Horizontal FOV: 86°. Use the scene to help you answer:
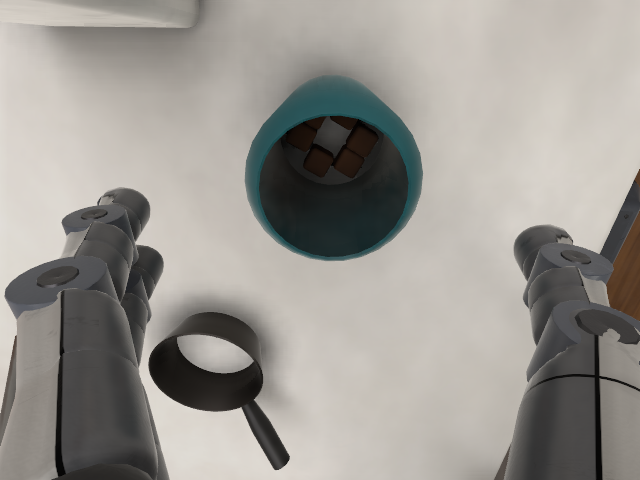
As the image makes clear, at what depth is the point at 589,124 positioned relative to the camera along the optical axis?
0.273 meters

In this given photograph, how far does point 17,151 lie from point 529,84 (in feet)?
1.381

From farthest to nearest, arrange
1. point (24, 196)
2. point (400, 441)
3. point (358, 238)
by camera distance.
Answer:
1. point (400, 441)
2. point (24, 196)
3. point (358, 238)

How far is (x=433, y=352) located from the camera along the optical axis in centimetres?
39.6

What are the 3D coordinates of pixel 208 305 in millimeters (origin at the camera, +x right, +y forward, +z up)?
(-120, 371, -71)

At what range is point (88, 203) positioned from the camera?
317 millimetres

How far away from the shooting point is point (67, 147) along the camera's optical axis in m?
0.292

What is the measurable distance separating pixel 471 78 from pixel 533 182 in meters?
0.107

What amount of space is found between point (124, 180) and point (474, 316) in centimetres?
37.0

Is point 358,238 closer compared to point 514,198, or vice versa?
point 358,238

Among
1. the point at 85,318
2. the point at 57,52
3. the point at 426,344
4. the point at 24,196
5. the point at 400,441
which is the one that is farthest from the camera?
the point at 400,441

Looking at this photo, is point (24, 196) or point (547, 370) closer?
point (547, 370)

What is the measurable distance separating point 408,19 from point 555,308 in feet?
0.775

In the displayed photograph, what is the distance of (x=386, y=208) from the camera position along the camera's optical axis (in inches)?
8.41

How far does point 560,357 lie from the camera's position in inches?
2.71

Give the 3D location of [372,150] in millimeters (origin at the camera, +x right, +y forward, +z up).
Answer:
(44, 287, 75)

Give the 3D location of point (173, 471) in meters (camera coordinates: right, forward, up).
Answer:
(-0.226, 0.530, -0.356)

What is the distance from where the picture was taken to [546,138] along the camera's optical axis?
279 mm

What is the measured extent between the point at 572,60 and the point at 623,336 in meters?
0.266

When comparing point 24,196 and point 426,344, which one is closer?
point 24,196

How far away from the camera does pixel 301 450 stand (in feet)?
1.625

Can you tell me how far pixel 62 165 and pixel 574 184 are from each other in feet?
1.456

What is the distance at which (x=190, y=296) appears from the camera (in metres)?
0.366
